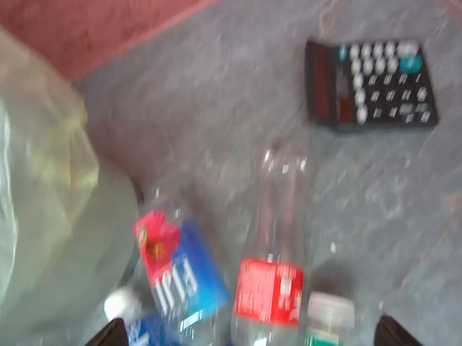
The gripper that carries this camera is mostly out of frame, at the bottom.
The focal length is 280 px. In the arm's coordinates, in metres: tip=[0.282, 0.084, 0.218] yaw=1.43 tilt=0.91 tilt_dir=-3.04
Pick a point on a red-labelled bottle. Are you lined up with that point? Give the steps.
Red-labelled bottle: at (270, 291)
Where the gripper would land if it went straight down: (305, 318)
Offset right in the image ≈ -0.026 m
Offset up in the image ≈ 0.021 m
Image right, in the arm's axes = (cos(yaw), sin(yaw)) = (cos(1.43), sin(1.43)) = (0.140, 0.990)
Image up, in the arm's axes = (-sin(yaw), cos(yaw)) = (-0.990, 0.140)
Move = offset right * image right + offset up * image up = -0.026 * (0.140, 0.990) + 0.021 * (-0.990, 0.140) = (-0.024, -0.023) m
Goal = tip + move = (0.282, 0.084) + (-0.024, -0.023) = (0.258, 0.061) m
Length of the move = sqrt((-0.024)^2 + (-0.023)^2) = 0.033 m
Lined up (within 0.02 m)? 0.033 >= 0.02, so no
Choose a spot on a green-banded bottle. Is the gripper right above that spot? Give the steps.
Green-banded bottle: at (323, 344)
Where the gripper would land if it went straight down: (305, 318)
Offset right in the image ≈ 0.015 m
Offset up in the image ≈ -0.018 m
Image right, in the arm's axes = (cos(yaw), sin(yaw)) = (cos(1.43), sin(1.43)) = (0.140, 0.990)
Image up, in the arm's axes = (-sin(yaw), cos(yaw)) = (-0.990, 0.140)
Move = offset right * image right + offset up * image up = 0.015 * (0.140, 0.990) + (-0.018) * (-0.990, 0.140) = (0.020, 0.012) m
Goal = tip + move = (0.282, 0.084) + (0.020, 0.012) = (0.302, 0.096) m
Length of the move = sqrt(0.020^2 + 0.012^2) = 0.023 m
Lined up (within 0.02 m)? 0.023 >= 0.02, so no
